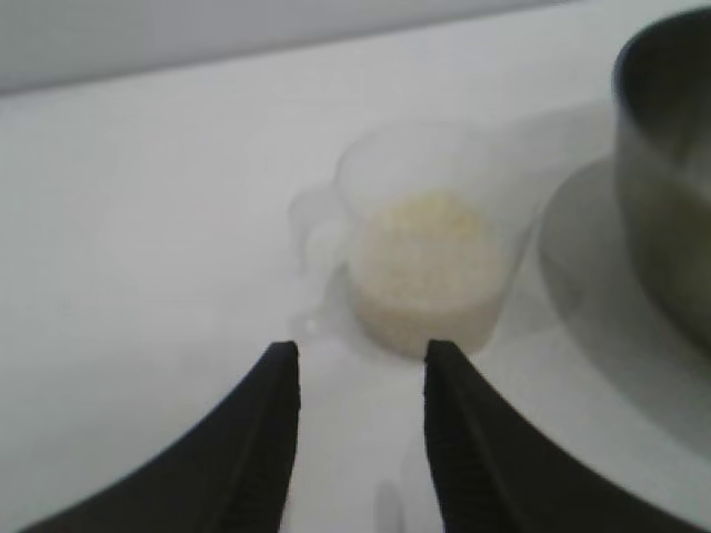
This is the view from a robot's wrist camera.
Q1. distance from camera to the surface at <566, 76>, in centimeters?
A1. 36.3

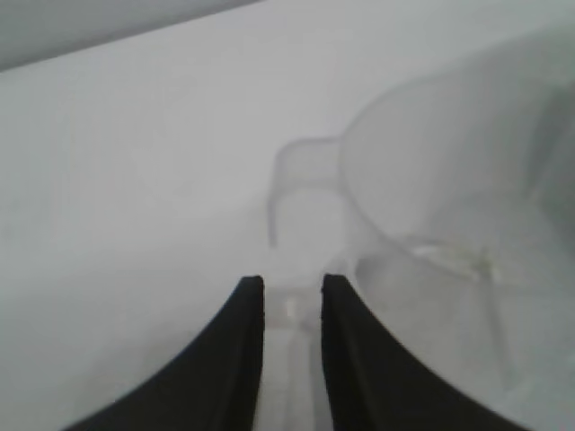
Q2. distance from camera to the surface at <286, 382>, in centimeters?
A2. 15.2

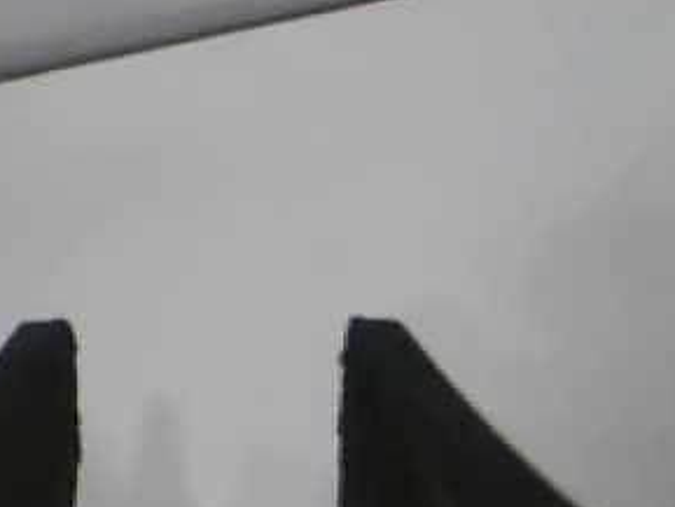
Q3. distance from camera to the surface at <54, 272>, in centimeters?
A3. 29.9

